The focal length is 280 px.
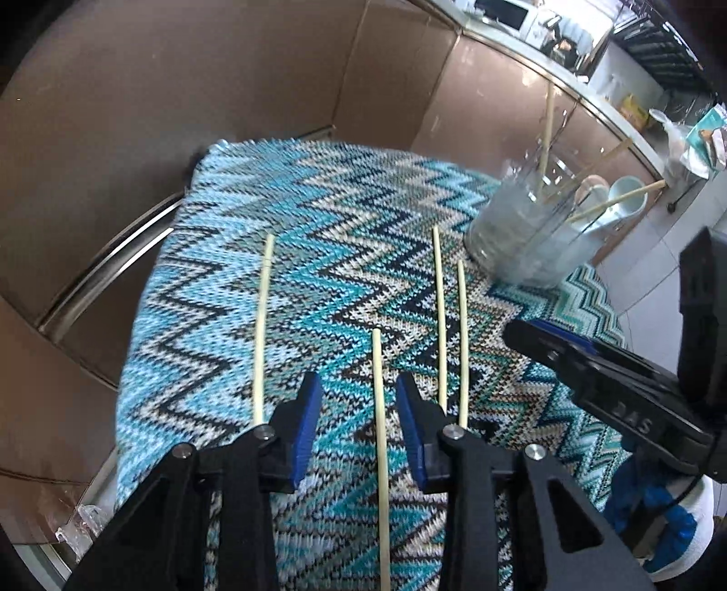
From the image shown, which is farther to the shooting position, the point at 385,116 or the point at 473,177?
the point at 385,116

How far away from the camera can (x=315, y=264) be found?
209 mm

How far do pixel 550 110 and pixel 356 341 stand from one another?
0.731 ft

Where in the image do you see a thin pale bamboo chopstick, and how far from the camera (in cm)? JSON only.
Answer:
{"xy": [379, 436], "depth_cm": 15.3}

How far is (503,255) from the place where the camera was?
0.23 metres

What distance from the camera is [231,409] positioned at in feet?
0.46

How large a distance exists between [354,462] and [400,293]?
127mm

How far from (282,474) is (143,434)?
0.408 feet

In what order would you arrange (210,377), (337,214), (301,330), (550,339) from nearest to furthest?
(550,339) < (210,377) < (301,330) < (337,214)

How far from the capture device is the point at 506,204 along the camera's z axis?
0.20m

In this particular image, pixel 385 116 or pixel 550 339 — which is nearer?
pixel 550 339

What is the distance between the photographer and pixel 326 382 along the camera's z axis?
16.6 cm

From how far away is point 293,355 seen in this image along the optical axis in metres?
0.17

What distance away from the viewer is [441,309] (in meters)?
0.21

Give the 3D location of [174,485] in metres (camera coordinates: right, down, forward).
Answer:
(-0.048, 0.046, 0.049)

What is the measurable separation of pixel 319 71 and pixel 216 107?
18.8 centimetres

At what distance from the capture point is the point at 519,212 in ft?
0.64

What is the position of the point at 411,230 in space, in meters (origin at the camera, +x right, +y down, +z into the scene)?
(0.049, -0.072, 0.256)
